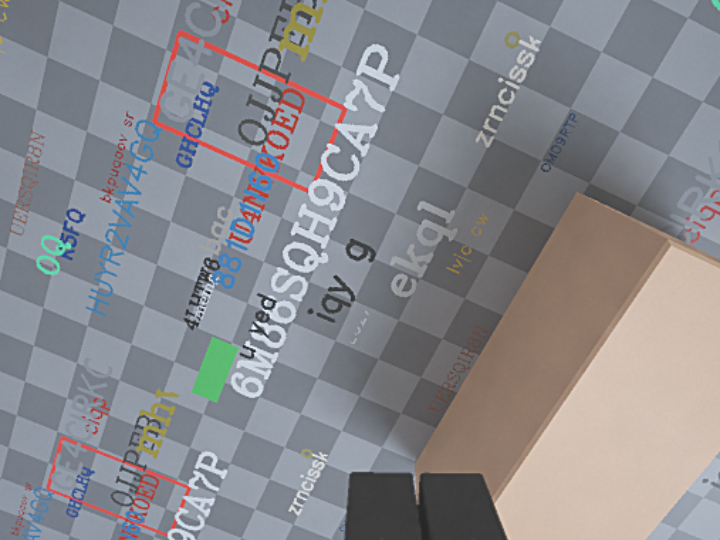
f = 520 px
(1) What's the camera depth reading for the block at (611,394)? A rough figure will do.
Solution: 7 inches
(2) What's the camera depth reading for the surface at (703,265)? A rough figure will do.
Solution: 6 inches
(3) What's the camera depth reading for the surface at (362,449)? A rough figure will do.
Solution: 11 inches
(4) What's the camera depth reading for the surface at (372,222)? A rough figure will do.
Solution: 9 inches
